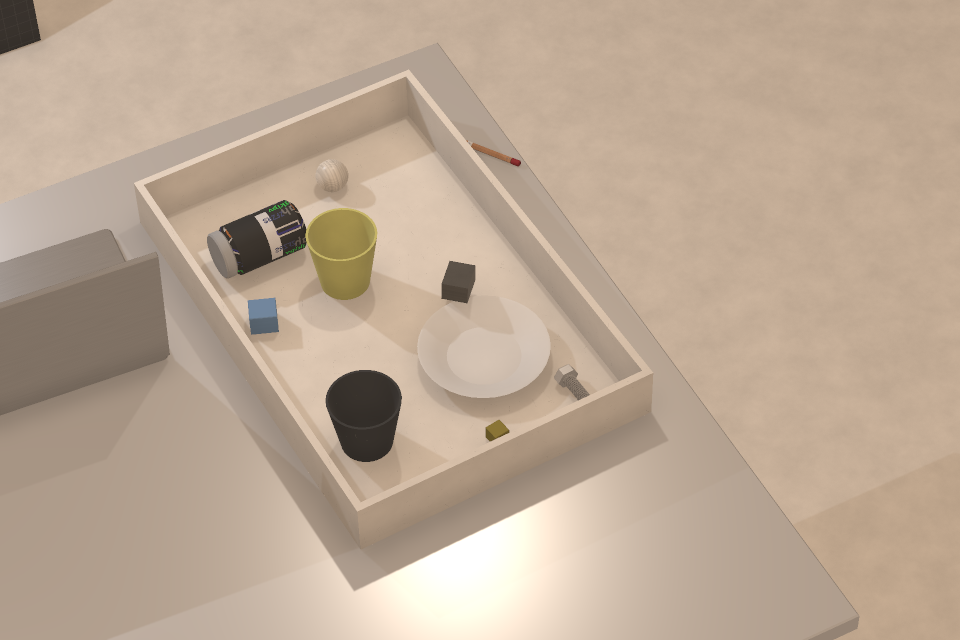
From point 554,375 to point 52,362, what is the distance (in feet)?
1.994

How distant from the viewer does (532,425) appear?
3.106 metres

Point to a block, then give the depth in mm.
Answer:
(263, 316), 3276 mm

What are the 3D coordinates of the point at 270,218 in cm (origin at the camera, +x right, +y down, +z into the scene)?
(-26.3, -12.8, 333.4)

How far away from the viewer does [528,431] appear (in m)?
3.101

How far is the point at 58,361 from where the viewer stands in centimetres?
318.3

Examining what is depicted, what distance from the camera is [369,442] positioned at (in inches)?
123.01

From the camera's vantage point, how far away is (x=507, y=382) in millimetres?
3231

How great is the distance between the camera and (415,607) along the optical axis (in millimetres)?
3033

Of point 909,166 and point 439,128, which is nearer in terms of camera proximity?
point 439,128

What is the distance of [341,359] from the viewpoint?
3.269m

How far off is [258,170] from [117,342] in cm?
37.2

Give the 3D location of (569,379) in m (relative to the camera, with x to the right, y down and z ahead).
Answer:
(0.109, 0.072, 3.218)

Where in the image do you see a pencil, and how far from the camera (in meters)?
(495, 154), 3.486 meters

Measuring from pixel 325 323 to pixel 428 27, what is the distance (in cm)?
142.7

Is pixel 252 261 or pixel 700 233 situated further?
pixel 700 233

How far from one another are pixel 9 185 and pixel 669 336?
113.2cm

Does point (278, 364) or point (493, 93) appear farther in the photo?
point (493, 93)

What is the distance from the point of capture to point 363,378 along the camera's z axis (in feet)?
10.363
